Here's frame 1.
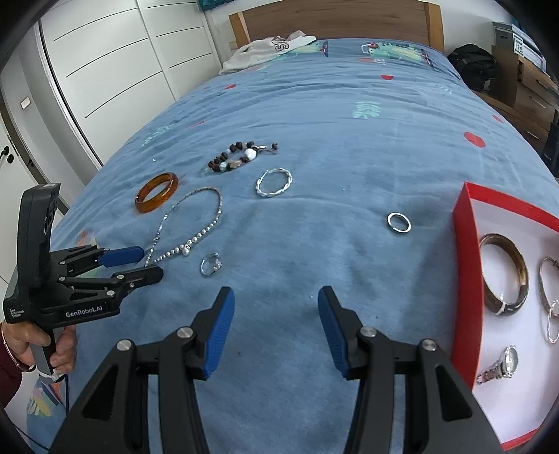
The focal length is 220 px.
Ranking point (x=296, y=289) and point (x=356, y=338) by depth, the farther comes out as point (x=296, y=289).
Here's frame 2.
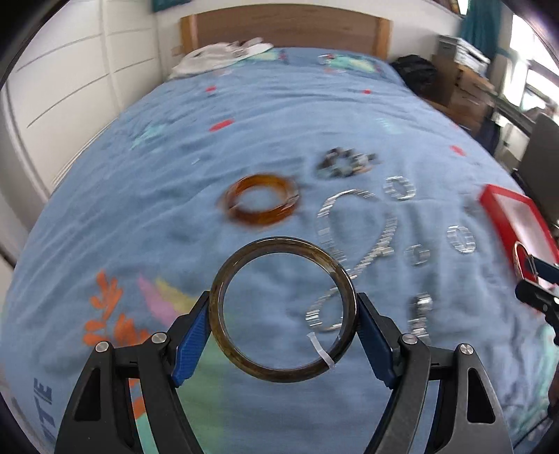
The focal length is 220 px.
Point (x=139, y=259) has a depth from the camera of 183 mm.
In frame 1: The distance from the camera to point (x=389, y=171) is 192 mm.
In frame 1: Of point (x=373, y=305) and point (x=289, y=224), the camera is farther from point (x=289, y=224).
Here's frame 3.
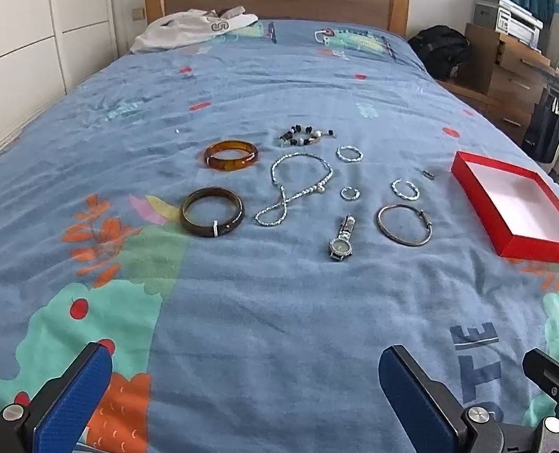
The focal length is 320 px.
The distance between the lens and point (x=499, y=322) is 259 mm.
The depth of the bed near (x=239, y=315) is 256 mm.
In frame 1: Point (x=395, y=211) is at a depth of 161 mm.
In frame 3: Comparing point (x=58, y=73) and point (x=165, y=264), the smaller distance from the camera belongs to point (x=165, y=264).
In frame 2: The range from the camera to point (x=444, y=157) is 331 mm.
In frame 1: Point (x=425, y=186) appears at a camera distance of 171 mm.
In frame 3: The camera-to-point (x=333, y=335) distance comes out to 247 mm.
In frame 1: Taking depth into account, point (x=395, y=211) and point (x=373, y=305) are 85 mm apart.
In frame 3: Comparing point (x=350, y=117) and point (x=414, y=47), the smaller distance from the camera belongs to point (x=350, y=117).
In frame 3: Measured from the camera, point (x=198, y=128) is 508 mm away.
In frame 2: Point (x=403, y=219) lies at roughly 216 mm from the camera.
